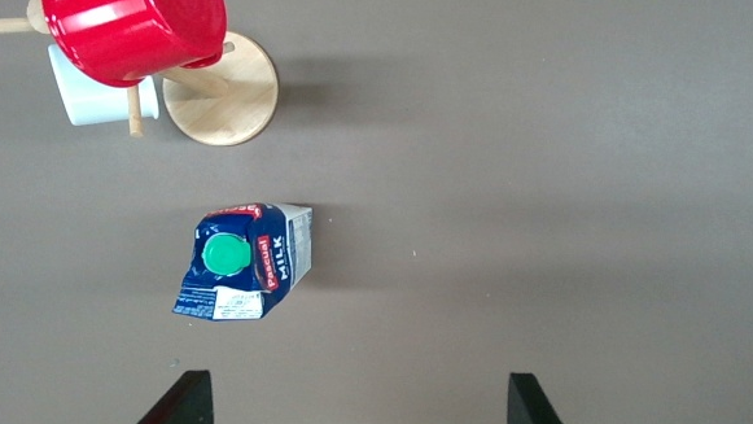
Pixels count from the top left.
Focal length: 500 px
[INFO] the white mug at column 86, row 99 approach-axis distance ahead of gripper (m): 0.245
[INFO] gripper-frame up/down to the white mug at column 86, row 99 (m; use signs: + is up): 0.132
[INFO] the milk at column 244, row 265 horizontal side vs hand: left
